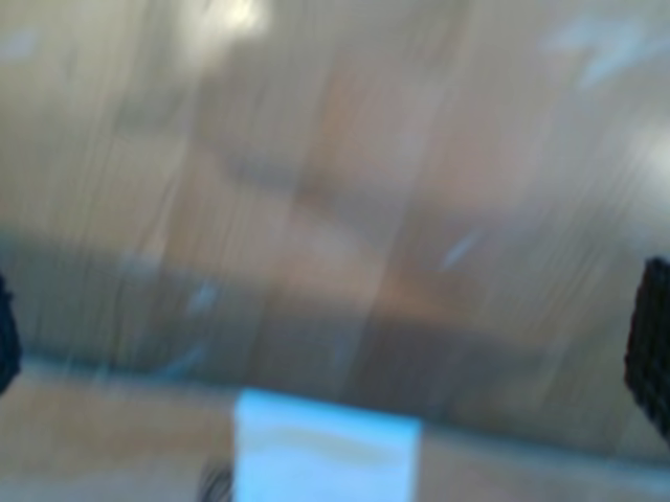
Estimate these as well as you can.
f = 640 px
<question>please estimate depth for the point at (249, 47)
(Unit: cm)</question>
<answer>24.3 centimetres.</answer>
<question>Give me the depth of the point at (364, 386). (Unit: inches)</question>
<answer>11.3 inches.</answer>
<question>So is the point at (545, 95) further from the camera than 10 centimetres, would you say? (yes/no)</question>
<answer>Yes.</answer>
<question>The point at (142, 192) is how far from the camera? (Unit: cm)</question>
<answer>25.9 centimetres.</answer>
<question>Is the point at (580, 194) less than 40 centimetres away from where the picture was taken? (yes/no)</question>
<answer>Yes.</answer>
